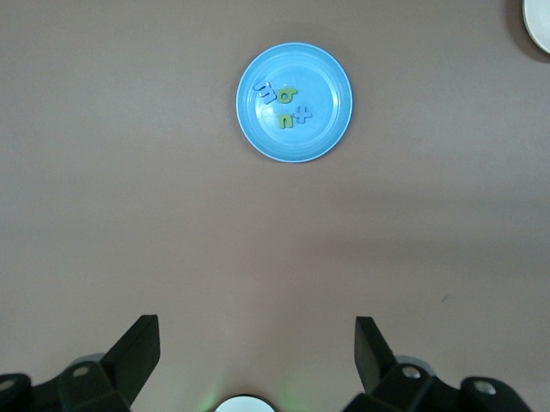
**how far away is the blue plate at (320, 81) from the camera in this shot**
~57.8 cm

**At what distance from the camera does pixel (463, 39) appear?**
~56.8 cm

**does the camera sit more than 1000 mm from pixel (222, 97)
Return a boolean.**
false

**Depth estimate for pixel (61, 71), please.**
~59.3 cm

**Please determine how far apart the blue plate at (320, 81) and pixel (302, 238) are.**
~28.7 cm

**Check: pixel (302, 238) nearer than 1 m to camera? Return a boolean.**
true

